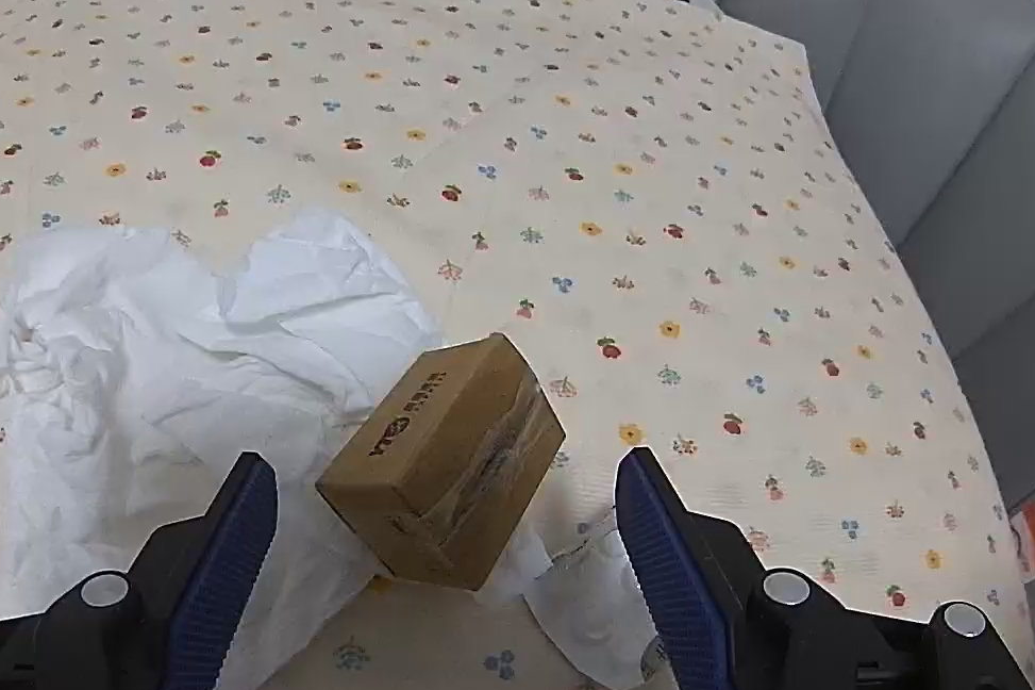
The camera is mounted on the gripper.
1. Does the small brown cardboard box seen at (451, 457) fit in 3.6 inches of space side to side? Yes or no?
Yes.
